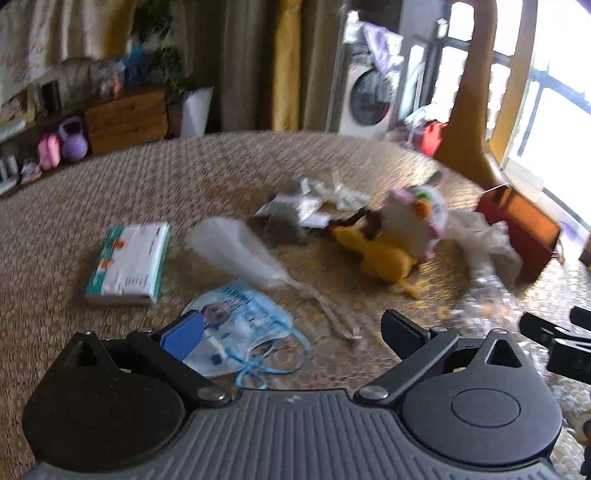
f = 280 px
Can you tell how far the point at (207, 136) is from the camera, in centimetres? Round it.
60 cm
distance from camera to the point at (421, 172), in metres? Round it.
0.57 m
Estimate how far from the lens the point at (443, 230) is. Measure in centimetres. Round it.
31 cm
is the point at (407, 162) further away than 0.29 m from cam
yes
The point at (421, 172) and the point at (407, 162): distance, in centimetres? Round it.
5 cm
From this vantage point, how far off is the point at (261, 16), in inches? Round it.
47 in
